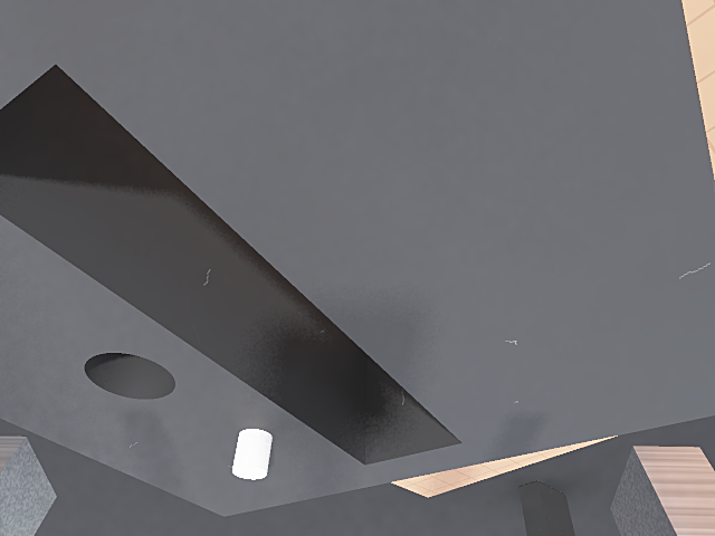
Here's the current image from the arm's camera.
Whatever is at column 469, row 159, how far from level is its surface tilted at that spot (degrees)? about 0 deg
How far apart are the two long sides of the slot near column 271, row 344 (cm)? about 3.9 cm
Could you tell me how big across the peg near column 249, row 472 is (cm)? about 1.1 cm
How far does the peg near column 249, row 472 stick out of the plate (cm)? about 1.3 cm
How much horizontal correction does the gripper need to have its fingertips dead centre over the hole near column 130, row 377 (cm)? about 7.4 cm
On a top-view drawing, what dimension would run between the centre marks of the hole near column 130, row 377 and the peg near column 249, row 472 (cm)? about 4.9 cm
